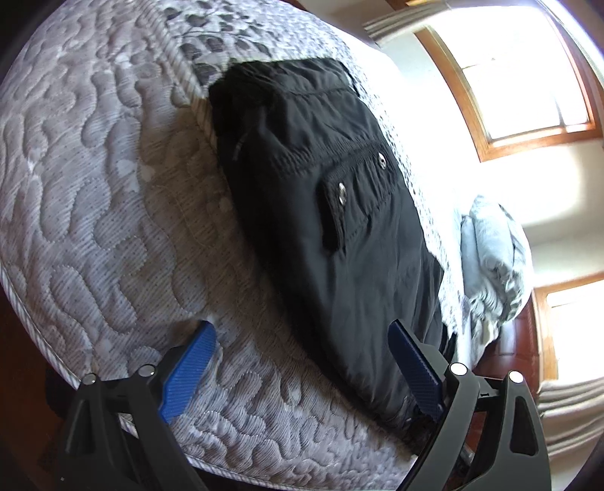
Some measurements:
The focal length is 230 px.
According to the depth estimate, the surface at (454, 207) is 128 cm from the camera.
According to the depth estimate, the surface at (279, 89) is 10 cm from the camera.
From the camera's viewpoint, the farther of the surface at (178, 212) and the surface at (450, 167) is the surface at (450, 167).
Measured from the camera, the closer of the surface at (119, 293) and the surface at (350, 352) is the surface at (119, 293).
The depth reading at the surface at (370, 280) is 18 cm.
